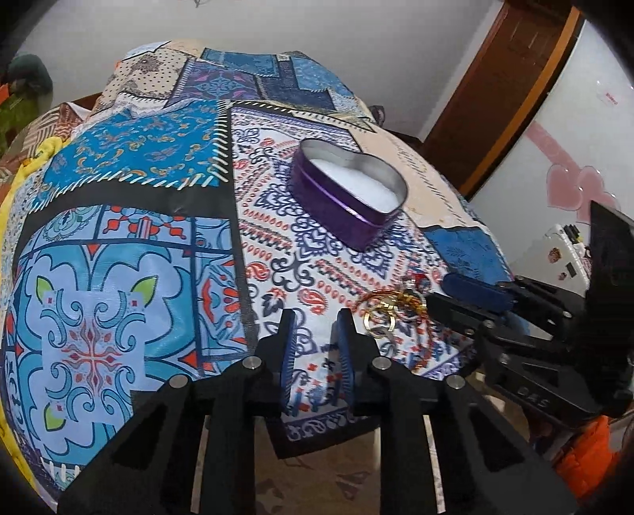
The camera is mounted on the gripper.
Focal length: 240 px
**Need the closer of the spot at pixel [218, 260] and the spot at pixel [275, 86] to the camera.**
The spot at pixel [218, 260]

**how far away is the spot at pixel [218, 260] from the spot at pixel [275, 86]**
60.8 cm

**Tell me the distance from the camera to the spot at pixel [302, 75].**
59.3 cm

**Where along the depth axis is the spot at pixel [222, 170], counting from the camera?**
18.3 cm

**Checking: how far is the spot at pixel [335, 214] from my camera right now?**
16.2 cm

**depth check: the spot at pixel [286, 141] vs the spot at pixel [146, 181], which is farther**
The spot at pixel [286, 141]

